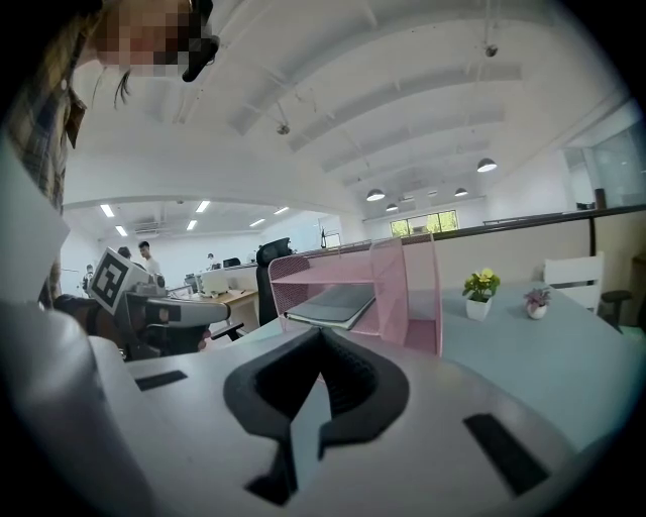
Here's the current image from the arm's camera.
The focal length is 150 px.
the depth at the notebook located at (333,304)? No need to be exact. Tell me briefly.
The notebook located at (333,304) sits 1 ft from the camera.

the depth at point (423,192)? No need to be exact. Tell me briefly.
Point (423,192) sits 16 ft from the camera.

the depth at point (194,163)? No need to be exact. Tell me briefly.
Point (194,163) sits 6 ft from the camera.

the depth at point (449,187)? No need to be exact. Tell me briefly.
Point (449,187) sits 14 ft from the camera.

